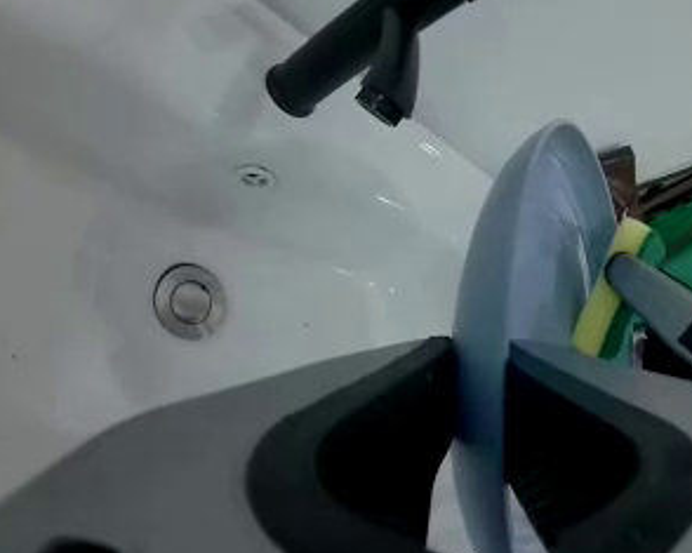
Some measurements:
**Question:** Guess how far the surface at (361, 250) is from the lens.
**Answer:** That's 37.5 cm.

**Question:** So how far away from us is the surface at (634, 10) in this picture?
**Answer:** It's 20.1 cm away.

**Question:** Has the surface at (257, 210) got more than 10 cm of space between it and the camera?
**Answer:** Yes

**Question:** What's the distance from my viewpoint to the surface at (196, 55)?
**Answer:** It's 21.1 cm away.

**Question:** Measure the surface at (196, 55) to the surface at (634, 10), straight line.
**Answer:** Roughly 39.7 cm.

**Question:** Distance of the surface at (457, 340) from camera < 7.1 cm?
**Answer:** No

